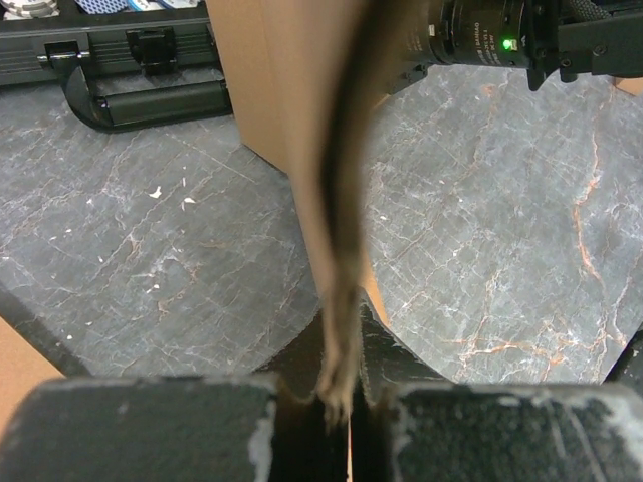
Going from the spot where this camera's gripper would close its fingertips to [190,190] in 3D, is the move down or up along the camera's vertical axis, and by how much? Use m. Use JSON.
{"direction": "up", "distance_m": 0.059}

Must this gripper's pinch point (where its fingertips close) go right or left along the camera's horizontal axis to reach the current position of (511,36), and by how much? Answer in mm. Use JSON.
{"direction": "right", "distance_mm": 103}

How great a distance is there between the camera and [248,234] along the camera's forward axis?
343mm

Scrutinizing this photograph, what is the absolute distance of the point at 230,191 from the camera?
355 millimetres

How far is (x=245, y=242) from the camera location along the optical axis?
1.116ft

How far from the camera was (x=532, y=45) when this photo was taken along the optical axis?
24.9 cm

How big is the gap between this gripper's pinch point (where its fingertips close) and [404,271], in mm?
213

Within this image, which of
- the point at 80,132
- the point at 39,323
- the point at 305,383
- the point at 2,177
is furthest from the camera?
the point at 80,132

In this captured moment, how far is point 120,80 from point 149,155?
74 millimetres

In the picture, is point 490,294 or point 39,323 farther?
point 490,294

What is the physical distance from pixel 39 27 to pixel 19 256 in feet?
0.524

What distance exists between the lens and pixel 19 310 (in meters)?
0.295

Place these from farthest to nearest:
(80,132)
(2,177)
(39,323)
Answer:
1. (80,132)
2. (2,177)
3. (39,323)

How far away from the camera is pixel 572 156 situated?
441mm

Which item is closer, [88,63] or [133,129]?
[88,63]

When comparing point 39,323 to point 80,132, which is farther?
point 80,132

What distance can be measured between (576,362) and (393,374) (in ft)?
1.131

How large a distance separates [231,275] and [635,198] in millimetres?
418

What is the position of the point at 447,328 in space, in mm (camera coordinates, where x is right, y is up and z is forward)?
(101, -70, 339)

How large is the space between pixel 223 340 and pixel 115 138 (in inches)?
7.33

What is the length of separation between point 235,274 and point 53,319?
120mm

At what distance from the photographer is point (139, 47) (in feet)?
1.110

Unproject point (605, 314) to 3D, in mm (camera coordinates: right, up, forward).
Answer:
(255, -66, 370)

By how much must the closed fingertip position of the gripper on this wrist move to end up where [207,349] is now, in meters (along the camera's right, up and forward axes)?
(-0.086, -0.056, 0.155)

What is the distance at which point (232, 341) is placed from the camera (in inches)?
12.16

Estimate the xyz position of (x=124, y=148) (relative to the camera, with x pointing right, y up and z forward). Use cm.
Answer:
(-15.6, 7.4, 35.5)

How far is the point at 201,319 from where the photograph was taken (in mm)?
311
